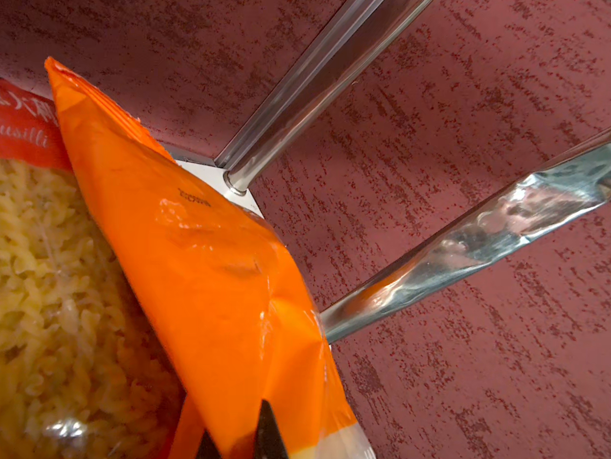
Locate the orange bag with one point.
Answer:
[196,257]

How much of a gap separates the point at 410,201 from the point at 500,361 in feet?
0.531

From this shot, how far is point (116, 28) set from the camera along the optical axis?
284 mm

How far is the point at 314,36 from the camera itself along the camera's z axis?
42.8 cm

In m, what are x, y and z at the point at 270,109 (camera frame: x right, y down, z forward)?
(-0.052, -0.157, 0.462)

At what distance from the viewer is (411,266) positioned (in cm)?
25.8

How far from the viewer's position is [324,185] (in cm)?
44.5

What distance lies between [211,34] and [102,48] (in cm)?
11.4

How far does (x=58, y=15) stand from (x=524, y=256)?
45.6 centimetres

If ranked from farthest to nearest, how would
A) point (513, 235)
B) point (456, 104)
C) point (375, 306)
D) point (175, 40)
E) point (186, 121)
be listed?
point (186, 121)
point (456, 104)
point (175, 40)
point (375, 306)
point (513, 235)

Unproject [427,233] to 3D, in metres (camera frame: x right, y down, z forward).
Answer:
(0.122, 0.004, 0.377)

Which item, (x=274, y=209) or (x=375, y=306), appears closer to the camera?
(x=375, y=306)

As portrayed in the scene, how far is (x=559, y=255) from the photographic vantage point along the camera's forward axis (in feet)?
1.065

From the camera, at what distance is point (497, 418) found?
0.336m

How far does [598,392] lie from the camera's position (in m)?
0.306

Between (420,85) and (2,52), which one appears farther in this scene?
(420,85)

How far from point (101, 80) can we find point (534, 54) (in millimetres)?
416

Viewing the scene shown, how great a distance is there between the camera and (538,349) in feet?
1.069
